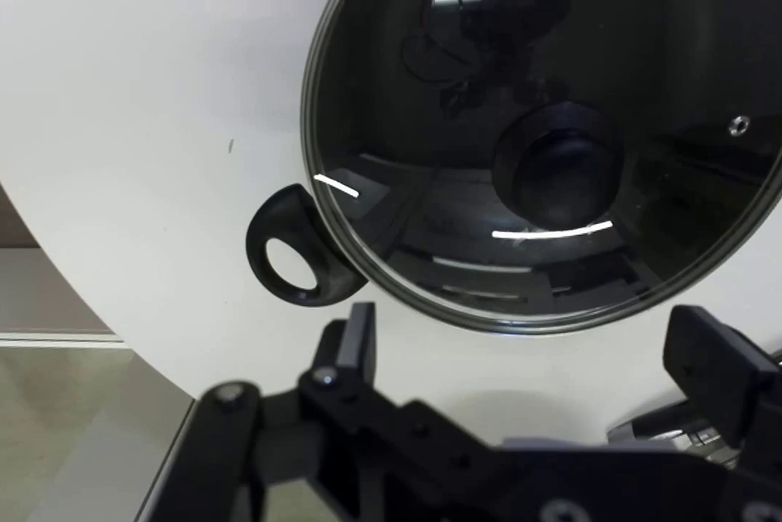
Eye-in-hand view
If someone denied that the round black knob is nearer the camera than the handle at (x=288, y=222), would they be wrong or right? Wrong.
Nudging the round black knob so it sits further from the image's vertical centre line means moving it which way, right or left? Right.
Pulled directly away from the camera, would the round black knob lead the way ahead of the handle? No.
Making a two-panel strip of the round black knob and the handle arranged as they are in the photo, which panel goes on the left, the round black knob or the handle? The handle.
